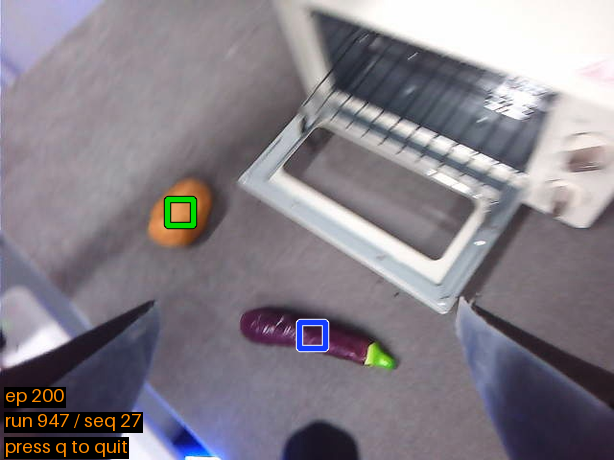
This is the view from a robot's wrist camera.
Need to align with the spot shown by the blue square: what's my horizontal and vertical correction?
Left by 0.3 cm, down by 19.3 cm

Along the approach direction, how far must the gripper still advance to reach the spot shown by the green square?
About 40.3 cm

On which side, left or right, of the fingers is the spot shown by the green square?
Left

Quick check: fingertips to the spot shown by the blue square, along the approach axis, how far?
About 27.2 cm

